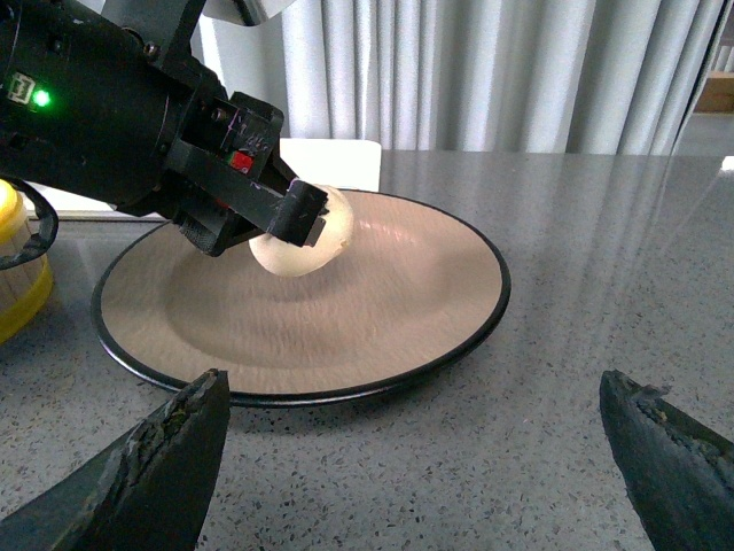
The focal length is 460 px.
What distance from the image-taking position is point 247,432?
211 mm

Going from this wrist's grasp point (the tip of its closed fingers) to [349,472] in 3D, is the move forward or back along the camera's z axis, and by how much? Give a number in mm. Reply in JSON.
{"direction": "forward", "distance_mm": 93}

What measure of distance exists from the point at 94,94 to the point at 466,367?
20.7 centimetres

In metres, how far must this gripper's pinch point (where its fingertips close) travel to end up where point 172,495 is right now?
0.049

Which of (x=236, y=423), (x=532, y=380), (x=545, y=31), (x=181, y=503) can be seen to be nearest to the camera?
(x=181, y=503)

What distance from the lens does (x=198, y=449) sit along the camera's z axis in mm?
85

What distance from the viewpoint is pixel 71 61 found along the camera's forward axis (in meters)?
0.141

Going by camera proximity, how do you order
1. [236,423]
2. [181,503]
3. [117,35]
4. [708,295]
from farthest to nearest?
[708,295], [236,423], [117,35], [181,503]

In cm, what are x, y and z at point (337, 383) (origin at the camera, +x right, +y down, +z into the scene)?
(-1.2, 4.0, 17.9)

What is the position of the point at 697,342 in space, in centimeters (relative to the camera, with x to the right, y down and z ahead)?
(19.9, 3.7, 27.3)

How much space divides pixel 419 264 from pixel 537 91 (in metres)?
0.456

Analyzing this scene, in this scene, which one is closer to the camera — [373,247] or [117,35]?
[117,35]

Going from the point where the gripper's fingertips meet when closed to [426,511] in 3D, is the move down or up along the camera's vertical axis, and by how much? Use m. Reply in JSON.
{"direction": "down", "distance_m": 0.068}

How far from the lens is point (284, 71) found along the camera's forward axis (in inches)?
24.50

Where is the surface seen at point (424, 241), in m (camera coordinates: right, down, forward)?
(0.038, -0.026, 0.301)

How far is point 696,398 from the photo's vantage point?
233 millimetres

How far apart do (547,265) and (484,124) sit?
1.126 feet

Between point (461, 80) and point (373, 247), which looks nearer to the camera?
point (373, 247)

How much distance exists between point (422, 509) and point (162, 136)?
0.174 metres

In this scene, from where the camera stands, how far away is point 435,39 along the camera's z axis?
0.572 m

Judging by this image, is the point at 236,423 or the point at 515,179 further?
the point at 515,179

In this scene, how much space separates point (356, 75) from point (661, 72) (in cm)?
38.7

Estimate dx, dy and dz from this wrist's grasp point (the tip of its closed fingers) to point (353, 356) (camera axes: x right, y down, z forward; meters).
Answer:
(-0.015, 0.016, 0.135)

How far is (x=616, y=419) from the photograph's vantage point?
9.4 centimetres

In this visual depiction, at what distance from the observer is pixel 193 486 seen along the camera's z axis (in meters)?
0.084

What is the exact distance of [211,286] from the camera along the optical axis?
10.72 inches

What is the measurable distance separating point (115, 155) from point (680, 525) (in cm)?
18.5
